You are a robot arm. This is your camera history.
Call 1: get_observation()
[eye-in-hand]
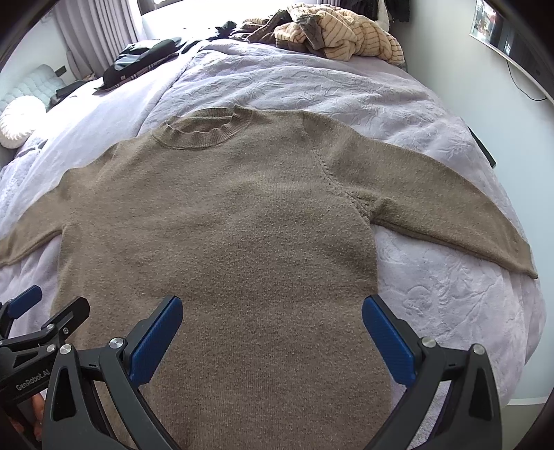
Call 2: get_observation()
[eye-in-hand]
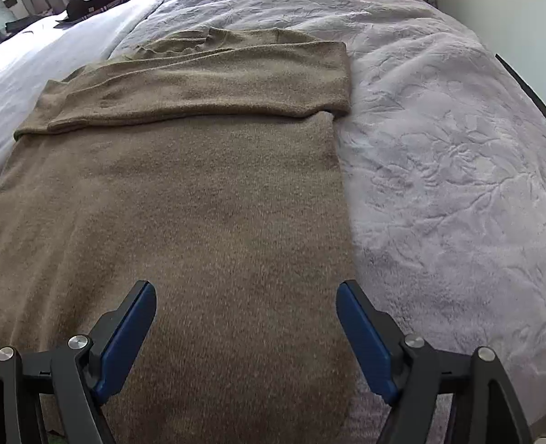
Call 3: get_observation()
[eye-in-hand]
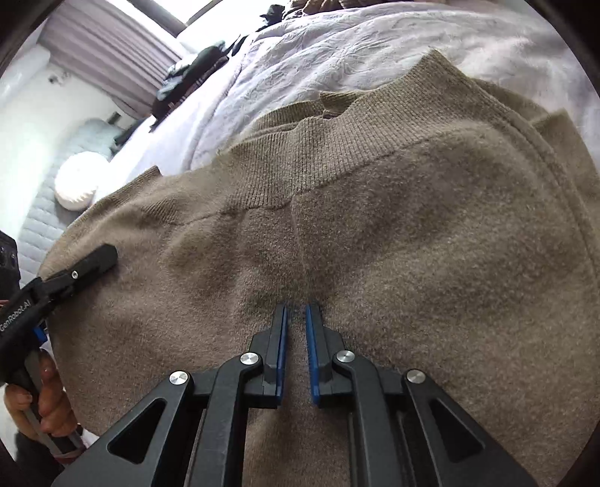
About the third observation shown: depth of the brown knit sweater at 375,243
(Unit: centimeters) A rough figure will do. It's roughly 10 centimetres from the lens.
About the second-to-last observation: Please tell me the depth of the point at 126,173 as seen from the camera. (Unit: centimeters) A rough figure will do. About 22 centimetres from the camera.
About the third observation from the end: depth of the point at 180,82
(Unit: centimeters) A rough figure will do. It's roughly 41 centimetres from the lens.
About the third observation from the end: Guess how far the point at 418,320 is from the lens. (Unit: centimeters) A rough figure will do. Its depth is about 15 centimetres.
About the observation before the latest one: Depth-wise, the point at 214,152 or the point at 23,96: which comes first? The point at 214,152 is in front.
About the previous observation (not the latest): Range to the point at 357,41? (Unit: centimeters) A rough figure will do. Somewhere near 34 centimetres.
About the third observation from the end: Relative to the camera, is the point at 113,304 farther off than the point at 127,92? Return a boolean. False
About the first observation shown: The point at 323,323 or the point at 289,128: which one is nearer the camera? Closer: the point at 323,323
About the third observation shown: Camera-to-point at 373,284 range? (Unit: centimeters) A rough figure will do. Depth: 10 centimetres.
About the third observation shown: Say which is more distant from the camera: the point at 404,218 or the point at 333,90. That's the point at 333,90.
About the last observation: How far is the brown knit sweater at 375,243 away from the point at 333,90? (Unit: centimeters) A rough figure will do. Roughly 15 centimetres.
